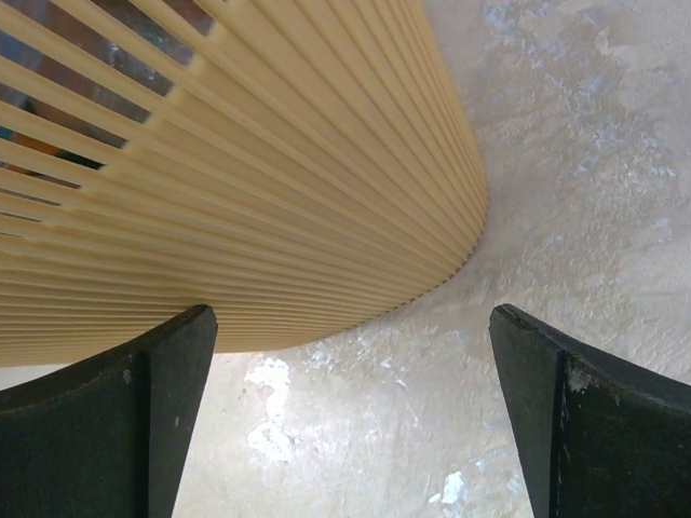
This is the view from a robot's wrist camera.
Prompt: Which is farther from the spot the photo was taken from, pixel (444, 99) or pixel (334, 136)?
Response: pixel (444, 99)

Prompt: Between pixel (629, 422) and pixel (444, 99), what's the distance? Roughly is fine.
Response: 0.11 meters

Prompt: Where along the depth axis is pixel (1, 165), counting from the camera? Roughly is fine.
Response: 0.08 meters

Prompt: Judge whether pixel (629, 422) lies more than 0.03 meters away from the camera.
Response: yes

